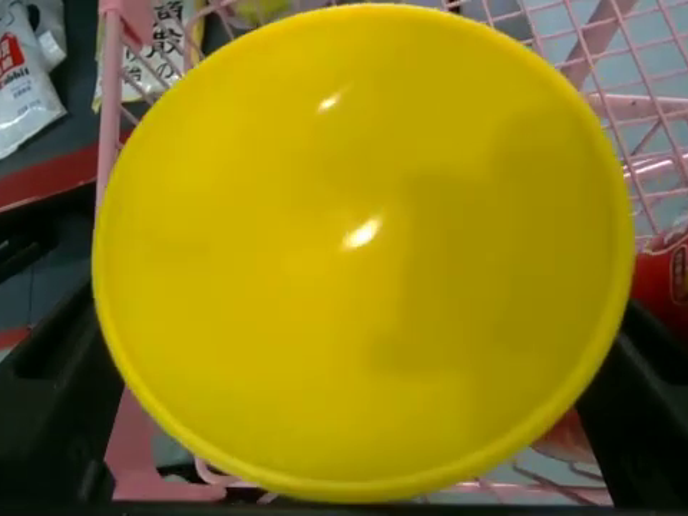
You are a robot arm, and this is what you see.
How much distance separates the camera from the point at (33, 197) in inches?
20.5
is the camera less than 8 in away from the point at (82, 108)
True or false?
false
What depth would a depth sensor at the camera report for the point at (145, 485) in inches?
6.4
Need depth of the point at (13, 300) from the camera. Answer in inches.
36.9
Find the distance between the point at (6, 314) and the camera. Answer in inches.
36.9
